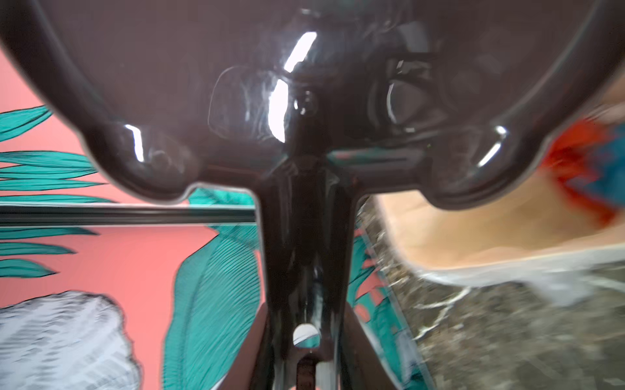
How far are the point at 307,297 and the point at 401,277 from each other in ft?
1.889

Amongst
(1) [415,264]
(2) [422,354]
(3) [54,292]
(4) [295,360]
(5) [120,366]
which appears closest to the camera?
(4) [295,360]

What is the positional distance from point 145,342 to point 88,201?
1.070ft

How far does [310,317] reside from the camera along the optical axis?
7.5 cm

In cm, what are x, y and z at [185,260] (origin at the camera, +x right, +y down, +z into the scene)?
(-29.0, 16.1, 52.8)

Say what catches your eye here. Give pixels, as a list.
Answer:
- bin (474, 236)

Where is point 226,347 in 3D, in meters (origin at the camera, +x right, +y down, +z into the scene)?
(-0.161, 0.301, 0.443)

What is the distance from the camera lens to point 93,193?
19.50 inches

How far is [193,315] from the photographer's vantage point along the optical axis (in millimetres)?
459

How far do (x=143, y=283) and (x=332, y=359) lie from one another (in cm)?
55.3

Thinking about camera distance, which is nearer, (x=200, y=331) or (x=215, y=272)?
(x=200, y=331)

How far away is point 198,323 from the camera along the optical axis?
1.487ft

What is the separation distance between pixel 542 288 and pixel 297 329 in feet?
1.475

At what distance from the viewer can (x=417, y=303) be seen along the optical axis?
51.9cm

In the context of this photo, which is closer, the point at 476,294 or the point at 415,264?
the point at 415,264

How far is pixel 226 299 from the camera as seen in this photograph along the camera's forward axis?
0.501m

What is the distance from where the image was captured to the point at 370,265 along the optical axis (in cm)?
69.8

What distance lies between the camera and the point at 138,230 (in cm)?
53.6
